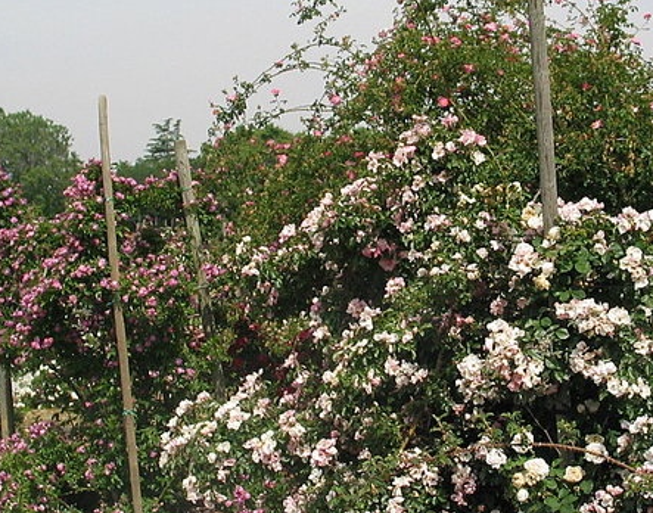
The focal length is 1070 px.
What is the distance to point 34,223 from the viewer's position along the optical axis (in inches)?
284

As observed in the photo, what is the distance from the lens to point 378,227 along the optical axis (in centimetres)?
452

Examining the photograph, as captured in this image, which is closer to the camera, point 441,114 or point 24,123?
point 441,114

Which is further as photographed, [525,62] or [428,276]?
[525,62]

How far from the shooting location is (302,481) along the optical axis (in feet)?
14.7

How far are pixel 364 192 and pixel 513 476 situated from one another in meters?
1.50

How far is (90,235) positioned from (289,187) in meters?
1.30

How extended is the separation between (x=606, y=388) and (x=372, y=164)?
4.90ft

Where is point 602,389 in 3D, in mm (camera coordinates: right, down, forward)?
(936, 453, 3598)

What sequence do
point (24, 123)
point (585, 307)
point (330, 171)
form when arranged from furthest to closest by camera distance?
point (24, 123) > point (330, 171) > point (585, 307)

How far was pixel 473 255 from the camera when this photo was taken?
4.04 metres

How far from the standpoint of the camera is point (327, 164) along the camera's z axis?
6.65 metres

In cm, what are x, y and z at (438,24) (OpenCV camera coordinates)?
(69, -143, 663)

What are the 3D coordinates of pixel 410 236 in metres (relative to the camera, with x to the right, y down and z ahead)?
(0.34, -0.08, 4.35)

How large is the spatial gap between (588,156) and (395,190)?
4.75 feet

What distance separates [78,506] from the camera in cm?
714

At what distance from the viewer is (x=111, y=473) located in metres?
6.82

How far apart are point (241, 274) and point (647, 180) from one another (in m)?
2.14

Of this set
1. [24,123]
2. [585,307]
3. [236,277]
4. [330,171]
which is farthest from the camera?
[24,123]

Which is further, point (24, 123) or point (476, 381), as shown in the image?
point (24, 123)

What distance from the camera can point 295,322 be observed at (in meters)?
5.49

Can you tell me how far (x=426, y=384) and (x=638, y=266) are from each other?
35.3 inches

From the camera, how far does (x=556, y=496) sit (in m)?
3.54
